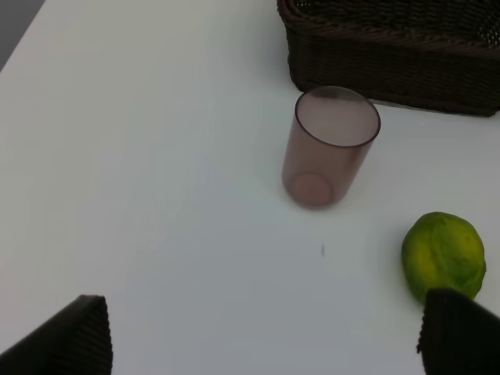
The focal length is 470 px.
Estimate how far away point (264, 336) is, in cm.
36.0
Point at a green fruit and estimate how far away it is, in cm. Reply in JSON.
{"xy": [443, 250], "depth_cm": 36.2}
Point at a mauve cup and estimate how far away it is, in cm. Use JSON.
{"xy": [336, 125], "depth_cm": 40.5}
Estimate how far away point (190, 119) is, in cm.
48.5
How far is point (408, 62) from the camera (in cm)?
47.0
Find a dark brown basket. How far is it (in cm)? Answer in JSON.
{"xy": [420, 54], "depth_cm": 45.9}
